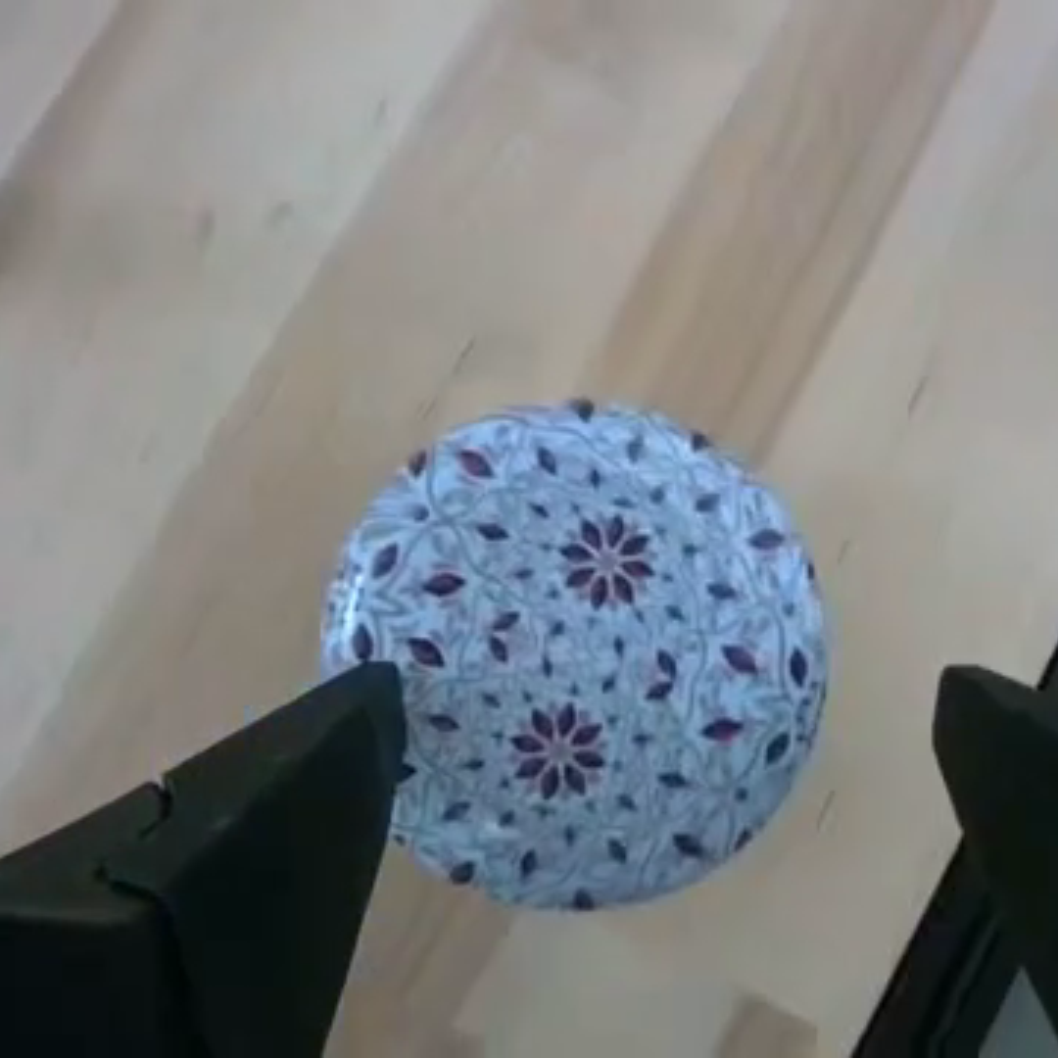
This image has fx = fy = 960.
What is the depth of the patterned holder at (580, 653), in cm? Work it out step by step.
Actual size ≈ 6.3 cm
Opposite edges: (481, 419), (679, 885)
Size in the image = √((679 - 481)² + (885 - 419)²) = 506 px
Depth = focal length · actual size / size in the image = 960 · 6.3 / 506 = 12.0 cm
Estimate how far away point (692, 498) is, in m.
0.118
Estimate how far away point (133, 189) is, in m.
0.144
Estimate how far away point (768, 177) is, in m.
0.164
